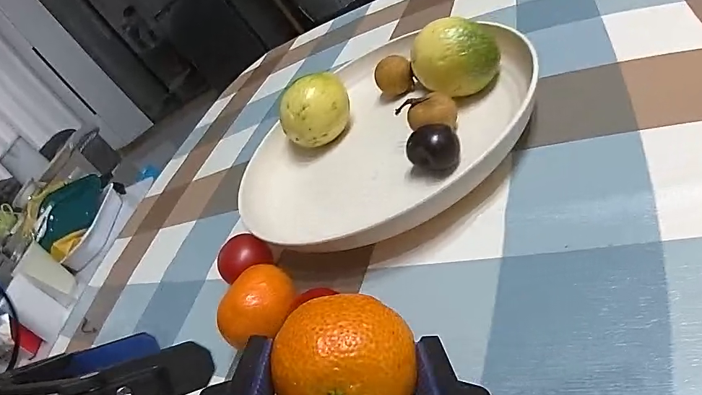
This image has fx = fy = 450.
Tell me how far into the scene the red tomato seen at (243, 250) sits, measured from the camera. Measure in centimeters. Around 23.5 cm.
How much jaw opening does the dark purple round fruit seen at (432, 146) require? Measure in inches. Around 1.0 in.
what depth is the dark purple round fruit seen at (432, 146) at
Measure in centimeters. Around 20.7 cm.
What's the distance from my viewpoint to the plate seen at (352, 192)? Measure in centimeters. Around 25.5 cm.
